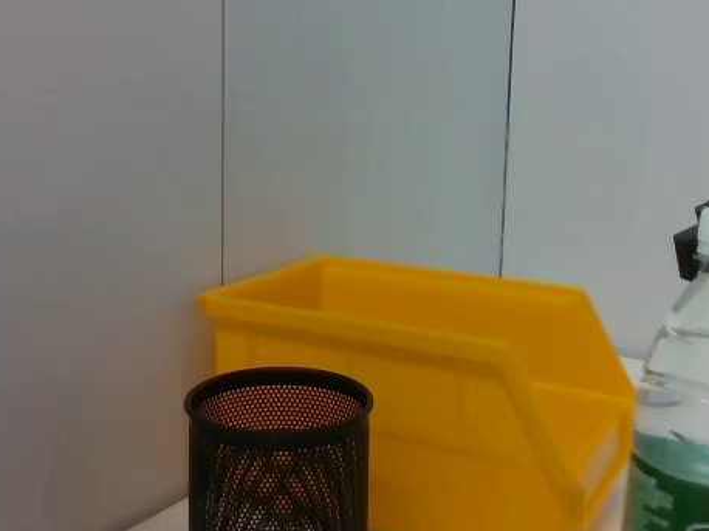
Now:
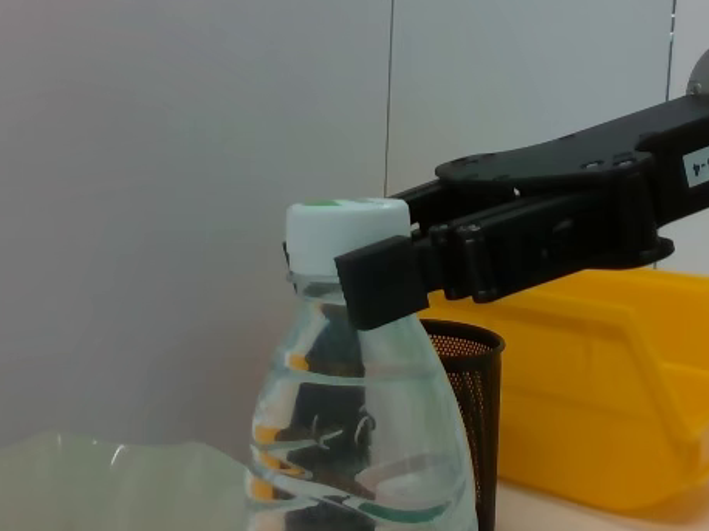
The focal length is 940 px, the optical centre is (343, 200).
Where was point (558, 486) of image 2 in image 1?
out of view
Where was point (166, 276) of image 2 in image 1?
out of view
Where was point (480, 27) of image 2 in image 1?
[321, 17]
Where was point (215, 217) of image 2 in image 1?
[17, 264]
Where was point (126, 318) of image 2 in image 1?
out of view
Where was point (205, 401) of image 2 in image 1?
[14, 487]
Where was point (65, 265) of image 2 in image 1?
out of view
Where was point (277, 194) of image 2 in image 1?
[95, 227]
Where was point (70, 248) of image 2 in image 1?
out of view
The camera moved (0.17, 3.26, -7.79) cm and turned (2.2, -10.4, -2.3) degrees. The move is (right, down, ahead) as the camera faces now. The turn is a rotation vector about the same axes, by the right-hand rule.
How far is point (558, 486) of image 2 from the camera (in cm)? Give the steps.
Same point in image 1: out of view, so can't triangulate
Depth by eye ≈ 54.8 cm
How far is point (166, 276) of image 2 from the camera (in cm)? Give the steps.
Same point in image 1: out of view, so can't triangulate
Depth by eye ≈ 51.6 cm
